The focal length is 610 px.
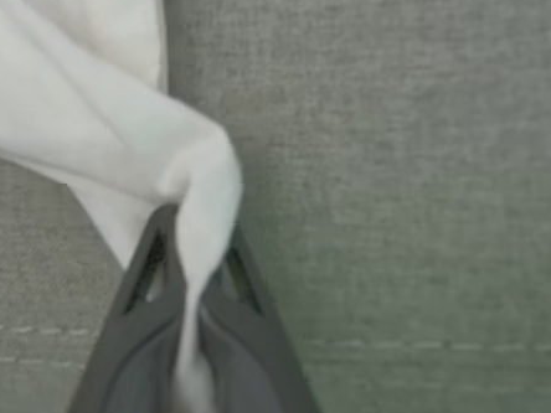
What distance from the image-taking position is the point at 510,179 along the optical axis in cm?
11.4

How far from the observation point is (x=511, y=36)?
11.2 cm

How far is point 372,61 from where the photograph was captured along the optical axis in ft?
0.378

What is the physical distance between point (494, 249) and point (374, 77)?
0.125 ft

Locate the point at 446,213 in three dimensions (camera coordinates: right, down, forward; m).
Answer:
(0.031, 0.001, 0.117)

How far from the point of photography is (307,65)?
0.117 meters

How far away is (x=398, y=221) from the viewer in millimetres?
118

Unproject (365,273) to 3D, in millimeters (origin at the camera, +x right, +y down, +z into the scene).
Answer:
(17, 13, 120)

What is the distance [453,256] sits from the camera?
117 millimetres

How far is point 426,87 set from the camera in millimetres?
115

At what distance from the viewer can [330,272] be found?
12.0 cm

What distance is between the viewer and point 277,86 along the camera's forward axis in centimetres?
11.7

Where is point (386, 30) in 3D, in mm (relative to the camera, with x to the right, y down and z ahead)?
(20, -33, 115)
